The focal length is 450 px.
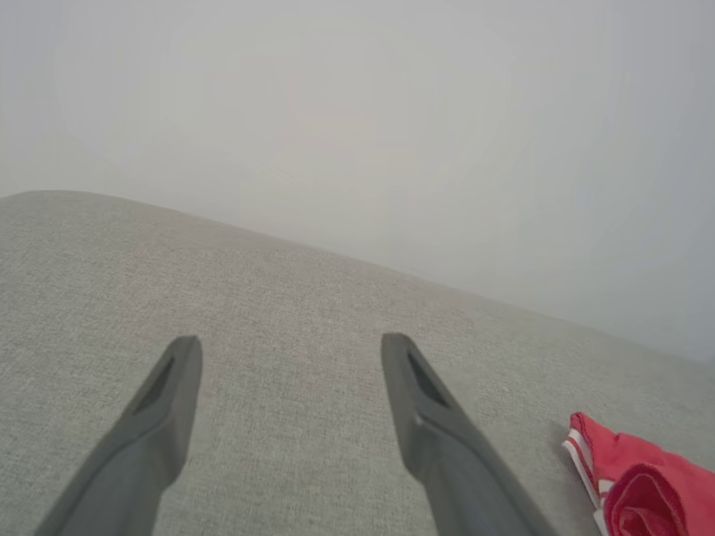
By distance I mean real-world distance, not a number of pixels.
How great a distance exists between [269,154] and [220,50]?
0.434 ft

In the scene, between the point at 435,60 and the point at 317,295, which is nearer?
the point at 317,295

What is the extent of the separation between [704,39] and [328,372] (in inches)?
23.38

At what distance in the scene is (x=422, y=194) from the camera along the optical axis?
61.4cm

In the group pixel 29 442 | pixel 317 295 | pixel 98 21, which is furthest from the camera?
pixel 98 21

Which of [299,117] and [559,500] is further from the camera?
[299,117]

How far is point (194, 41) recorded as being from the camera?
498 mm

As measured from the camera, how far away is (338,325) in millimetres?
306

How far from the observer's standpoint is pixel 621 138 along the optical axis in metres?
0.601

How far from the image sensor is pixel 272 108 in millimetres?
544

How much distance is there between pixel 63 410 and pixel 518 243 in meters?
0.594

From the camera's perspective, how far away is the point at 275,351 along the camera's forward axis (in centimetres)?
26.8

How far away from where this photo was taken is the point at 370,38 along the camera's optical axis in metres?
0.520

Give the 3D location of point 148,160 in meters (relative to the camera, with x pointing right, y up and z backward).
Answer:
(-0.268, 0.139, -0.555)

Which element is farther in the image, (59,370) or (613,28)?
(613,28)

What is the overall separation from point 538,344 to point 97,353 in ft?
0.974

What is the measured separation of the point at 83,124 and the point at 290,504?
0.533 m

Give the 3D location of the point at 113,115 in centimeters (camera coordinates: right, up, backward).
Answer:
(-30.0, 18.8, -52.3)

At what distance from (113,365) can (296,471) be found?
112 millimetres

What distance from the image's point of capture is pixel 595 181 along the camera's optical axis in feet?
2.038

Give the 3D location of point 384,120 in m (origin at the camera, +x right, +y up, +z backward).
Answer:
(0.031, 0.180, -0.564)

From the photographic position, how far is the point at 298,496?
20.0 centimetres

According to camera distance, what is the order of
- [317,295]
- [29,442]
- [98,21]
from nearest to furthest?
1. [29,442]
2. [317,295]
3. [98,21]
